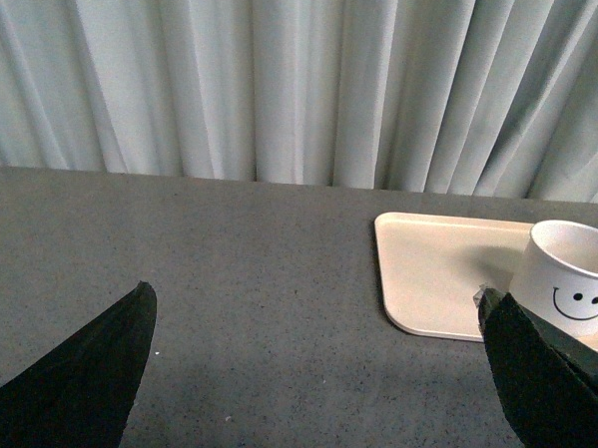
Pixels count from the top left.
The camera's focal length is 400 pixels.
Prompt: how far is the mug off the gripper centerline, left or right? (Unit: inches) Reply in plain English.
Response: From here, 9.4 inches to the right.

Prompt: How far does the hand need to go straight ahead to be even with the mug? (Unit: inches) Reply in plain English.
Response: 7.7 inches along the approach axis.

